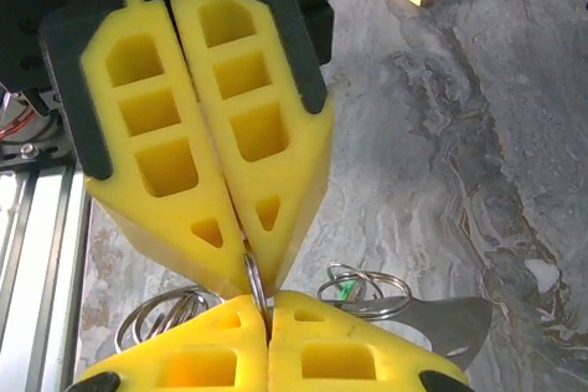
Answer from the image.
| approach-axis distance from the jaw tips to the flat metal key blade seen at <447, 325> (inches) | 5.3 |
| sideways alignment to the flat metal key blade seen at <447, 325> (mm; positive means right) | 105 |
